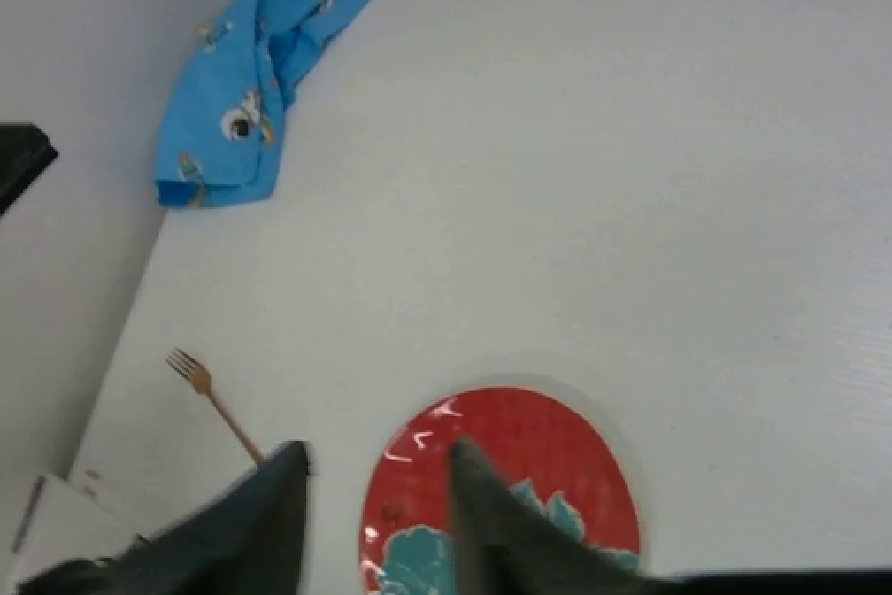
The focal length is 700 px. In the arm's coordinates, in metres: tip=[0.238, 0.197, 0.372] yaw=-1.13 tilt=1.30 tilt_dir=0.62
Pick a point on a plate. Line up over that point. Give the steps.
Plate: pixel (553, 457)
Going straight down, the gripper lands at: (716, 563)
Gap right in the image ≈ -0.090 m
Gap up in the image ≈ 0.074 m
Image right, in the arm's axes = (cos(yaw), sin(yaw)) = (cos(-1.13), sin(-1.13)) = (0.427, -0.904)
Image up, in the arm's axes = (-sin(yaw), cos(yaw)) = (0.904, 0.427)
Move = gap right * image right + gap up * image up = -0.090 * (0.427, -0.904) + 0.074 * (0.904, 0.427) = (0.028, 0.113) m
Goal = tip + move = (0.238, 0.197) + (0.028, 0.113) = (0.266, 0.310) m
Distance to move = sqrt(0.028^2 + 0.113^2) = 0.116 m
Lined up to begin with (within 0.02 m)? 0.116 >= 0.02, so no
